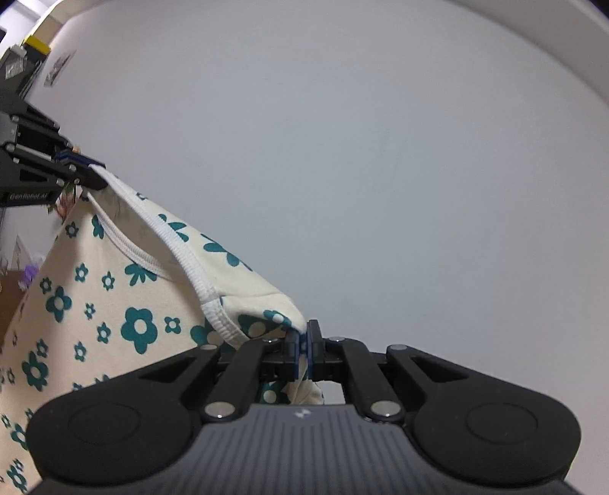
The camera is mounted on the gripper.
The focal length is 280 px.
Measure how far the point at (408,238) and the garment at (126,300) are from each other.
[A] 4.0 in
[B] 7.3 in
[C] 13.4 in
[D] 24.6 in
D
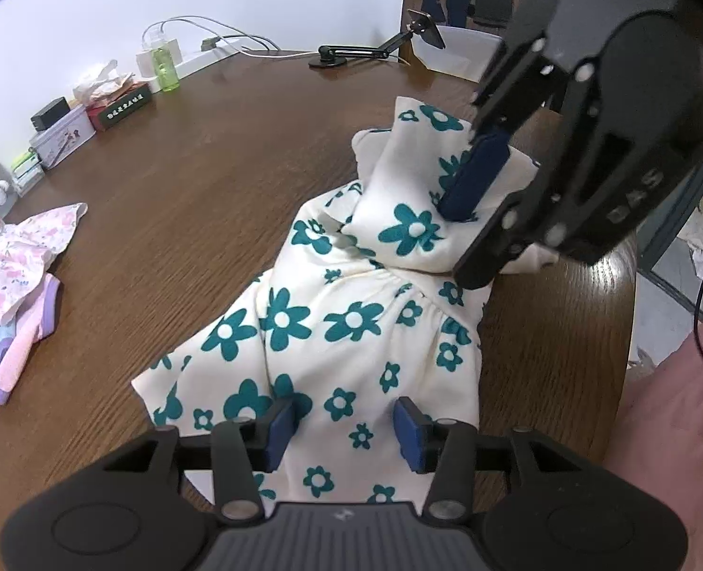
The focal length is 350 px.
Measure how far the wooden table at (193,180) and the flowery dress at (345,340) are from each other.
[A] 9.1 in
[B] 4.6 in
A
